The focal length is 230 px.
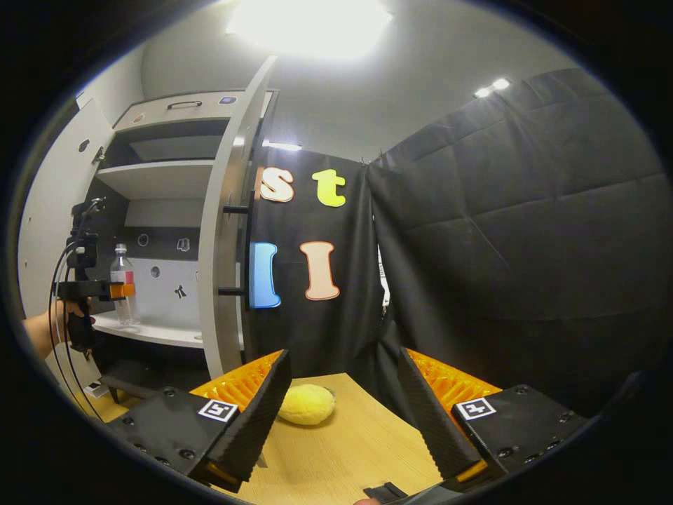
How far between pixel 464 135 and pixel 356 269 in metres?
0.87

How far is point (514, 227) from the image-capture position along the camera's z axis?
0.51 metres

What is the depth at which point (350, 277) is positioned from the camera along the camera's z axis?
1096 millimetres

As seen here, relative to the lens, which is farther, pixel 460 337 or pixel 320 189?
pixel 320 189

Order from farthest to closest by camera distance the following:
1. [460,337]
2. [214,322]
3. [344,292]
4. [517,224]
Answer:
[344,292] > [460,337] > [517,224] > [214,322]

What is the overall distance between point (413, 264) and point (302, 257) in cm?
49.3

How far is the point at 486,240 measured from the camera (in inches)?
23.80

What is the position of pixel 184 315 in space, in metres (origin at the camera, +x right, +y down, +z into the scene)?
(-0.470, 0.215, 0.550)

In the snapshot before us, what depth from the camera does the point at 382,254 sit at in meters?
1.12

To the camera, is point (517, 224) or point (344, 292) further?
point (344, 292)

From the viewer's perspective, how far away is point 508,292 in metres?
0.52

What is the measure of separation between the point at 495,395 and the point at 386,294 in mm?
1094

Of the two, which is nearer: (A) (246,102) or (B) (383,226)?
(A) (246,102)

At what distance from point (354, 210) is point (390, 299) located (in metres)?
0.58

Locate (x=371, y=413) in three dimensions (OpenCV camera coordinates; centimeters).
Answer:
(11.3, 60.5, 55.5)

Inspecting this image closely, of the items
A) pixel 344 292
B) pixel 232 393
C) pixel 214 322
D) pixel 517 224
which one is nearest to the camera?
pixel 232 393

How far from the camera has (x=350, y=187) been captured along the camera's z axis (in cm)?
124.1

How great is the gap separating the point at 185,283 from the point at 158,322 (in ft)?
0.60

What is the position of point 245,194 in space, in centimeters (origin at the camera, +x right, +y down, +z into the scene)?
(-18.4, -13.2, 41.1)

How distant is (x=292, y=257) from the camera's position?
38.89 inches

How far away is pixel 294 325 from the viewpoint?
3.038 ft

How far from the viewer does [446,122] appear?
2.434 feet

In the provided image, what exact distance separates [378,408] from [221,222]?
792mm
